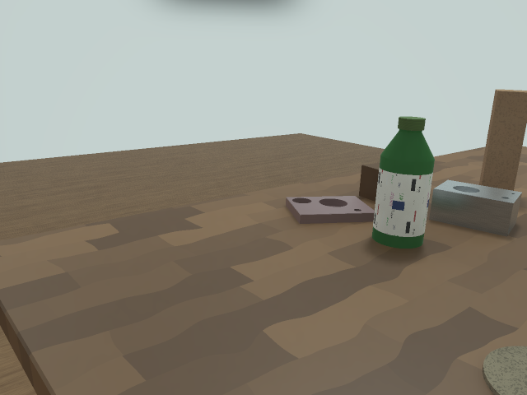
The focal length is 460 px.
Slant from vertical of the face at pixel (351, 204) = 88 deg
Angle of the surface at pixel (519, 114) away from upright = 0 deg
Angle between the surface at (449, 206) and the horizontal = 90 deg
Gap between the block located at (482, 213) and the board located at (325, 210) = 0.081 m
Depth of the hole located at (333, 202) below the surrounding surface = 0.011 m
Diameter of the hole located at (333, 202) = 0.042 m
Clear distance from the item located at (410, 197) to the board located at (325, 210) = 0.035 m
